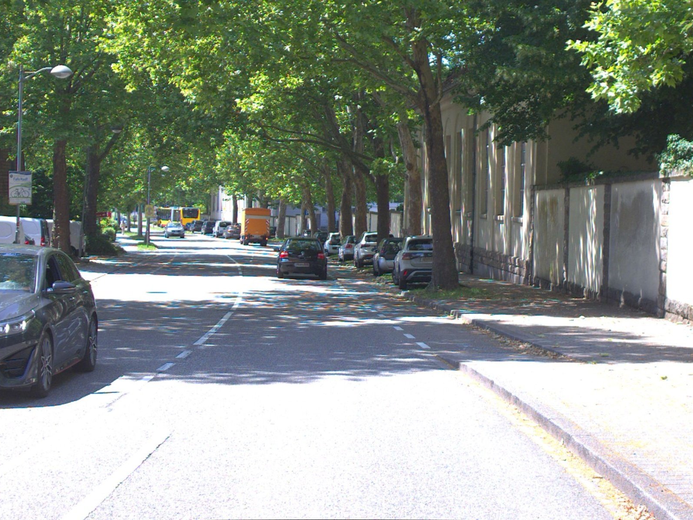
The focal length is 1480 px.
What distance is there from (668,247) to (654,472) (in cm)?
1887

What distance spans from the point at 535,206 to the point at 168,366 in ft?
95.7

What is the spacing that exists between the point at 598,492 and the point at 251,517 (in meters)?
2.25

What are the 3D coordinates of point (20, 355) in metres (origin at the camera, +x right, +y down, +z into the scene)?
(-3.00, 0.87, 13.63)

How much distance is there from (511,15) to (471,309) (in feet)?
19.5

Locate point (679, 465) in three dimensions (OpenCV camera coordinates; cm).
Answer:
(215, 131, 961)

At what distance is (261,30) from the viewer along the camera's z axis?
30.3 metres

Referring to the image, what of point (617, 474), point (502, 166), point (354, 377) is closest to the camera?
point (617, 474)

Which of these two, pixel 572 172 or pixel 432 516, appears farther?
pixel 572 172

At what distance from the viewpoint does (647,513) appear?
8372 mm

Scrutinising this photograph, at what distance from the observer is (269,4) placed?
31.2 m

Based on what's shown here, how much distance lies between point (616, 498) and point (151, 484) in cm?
283

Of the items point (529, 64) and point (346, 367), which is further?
point (529, 64)

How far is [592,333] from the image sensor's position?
23034 millimetres

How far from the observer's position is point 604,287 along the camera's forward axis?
34334 millimetres

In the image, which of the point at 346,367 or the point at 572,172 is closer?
the point at 346,367

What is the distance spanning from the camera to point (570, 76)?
29.0 meters

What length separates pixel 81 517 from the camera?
317 inches

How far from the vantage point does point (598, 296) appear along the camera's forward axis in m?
34.7

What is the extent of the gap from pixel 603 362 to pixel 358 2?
46.3 feet

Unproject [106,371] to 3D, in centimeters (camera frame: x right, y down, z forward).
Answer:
(-273, 126, 1684)

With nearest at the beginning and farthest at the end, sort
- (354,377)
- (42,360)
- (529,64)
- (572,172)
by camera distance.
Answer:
(42,360) < (354,377) < (529,64) < (572,172)

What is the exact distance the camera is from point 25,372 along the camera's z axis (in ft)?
44.8
